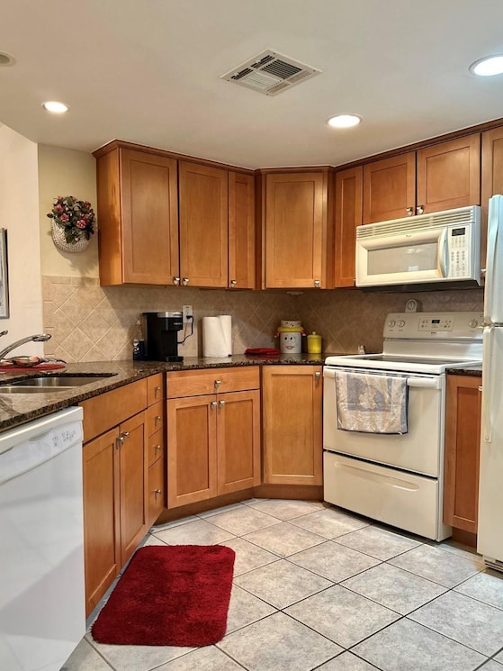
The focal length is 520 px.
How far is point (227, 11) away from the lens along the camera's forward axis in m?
1.81

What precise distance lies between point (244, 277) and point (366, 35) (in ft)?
6.19

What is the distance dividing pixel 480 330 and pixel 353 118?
54.7 inches

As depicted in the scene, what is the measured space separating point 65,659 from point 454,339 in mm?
2577

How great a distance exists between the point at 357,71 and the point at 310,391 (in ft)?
6.03

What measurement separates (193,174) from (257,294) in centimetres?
108

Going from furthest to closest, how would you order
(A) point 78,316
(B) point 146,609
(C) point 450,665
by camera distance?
(A) point 78,316
(B) point 146,609
(C) point 450,665

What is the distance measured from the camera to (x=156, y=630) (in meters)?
1.92

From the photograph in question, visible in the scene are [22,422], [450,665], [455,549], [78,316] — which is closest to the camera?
[22,422]

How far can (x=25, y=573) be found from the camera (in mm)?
1321

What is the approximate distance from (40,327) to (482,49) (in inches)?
103

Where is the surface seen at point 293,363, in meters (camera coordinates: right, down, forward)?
(0.27, 0.18, 3.36)

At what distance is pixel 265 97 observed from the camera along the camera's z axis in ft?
8.16

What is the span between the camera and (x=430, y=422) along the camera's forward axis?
2.71 meters

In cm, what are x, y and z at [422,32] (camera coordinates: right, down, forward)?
(63, -112, 198)

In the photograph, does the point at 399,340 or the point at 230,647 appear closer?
the point at 230,647

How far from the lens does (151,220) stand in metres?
3.21

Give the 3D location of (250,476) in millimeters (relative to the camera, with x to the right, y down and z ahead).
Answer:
(-7, 905, 3339)

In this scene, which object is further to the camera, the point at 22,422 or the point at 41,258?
the point at 41,258

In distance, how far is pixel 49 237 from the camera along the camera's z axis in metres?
3.10

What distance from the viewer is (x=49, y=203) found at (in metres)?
3.09

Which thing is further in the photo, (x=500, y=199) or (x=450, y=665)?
(x=500, y=199)

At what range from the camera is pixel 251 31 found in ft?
6.34
